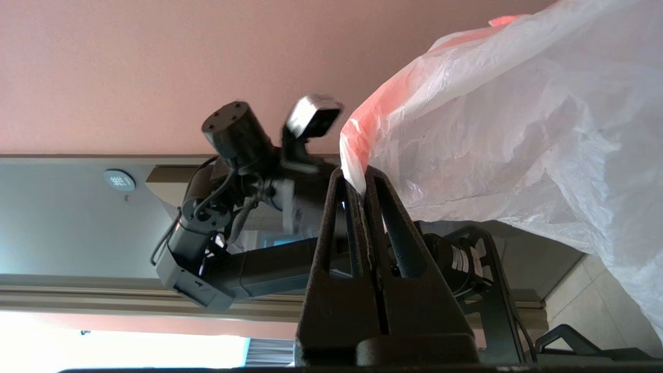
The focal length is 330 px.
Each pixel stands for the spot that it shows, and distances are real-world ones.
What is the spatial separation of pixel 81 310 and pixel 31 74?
2.777 ft

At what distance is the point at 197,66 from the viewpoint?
47.7 centimetres

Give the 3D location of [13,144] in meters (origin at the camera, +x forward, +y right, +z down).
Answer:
(0.611, -0.612, -0.084)

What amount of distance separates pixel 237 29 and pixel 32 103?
394 millimetres

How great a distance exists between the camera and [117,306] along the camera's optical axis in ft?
3.357

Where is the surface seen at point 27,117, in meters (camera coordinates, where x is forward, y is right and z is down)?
(0.561, -0.538, -0.124)

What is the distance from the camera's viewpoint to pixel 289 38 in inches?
17.52

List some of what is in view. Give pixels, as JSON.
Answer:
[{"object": "new bag", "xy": [518, 119]}]

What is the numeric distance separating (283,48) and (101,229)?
0.704m

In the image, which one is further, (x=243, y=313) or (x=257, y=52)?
(x=243, y=313)

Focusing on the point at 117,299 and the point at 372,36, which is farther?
the point at 117,299

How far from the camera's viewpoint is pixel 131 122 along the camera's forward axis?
55.5 centimetres

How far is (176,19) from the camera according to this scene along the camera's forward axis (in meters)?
0.431

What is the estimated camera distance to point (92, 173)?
66.9 centimetres

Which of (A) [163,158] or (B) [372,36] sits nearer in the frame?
(B) [372,36]

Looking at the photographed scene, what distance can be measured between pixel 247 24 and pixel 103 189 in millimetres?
521

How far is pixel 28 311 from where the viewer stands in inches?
41.14

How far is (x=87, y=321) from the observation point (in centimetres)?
109.2
